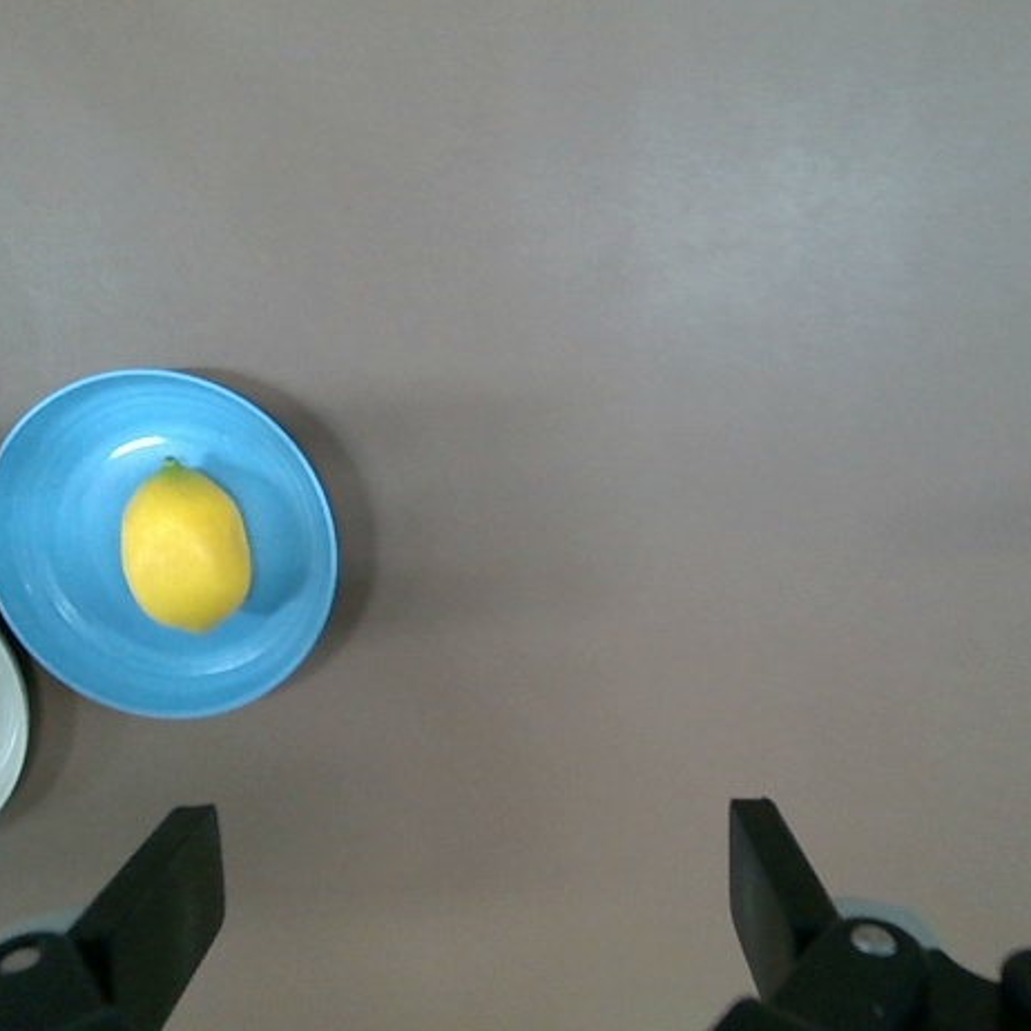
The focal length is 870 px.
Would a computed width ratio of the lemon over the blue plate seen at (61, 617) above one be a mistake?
yes

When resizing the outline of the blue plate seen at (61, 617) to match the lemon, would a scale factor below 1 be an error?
no

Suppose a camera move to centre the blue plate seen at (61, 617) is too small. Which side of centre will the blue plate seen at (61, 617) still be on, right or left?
left

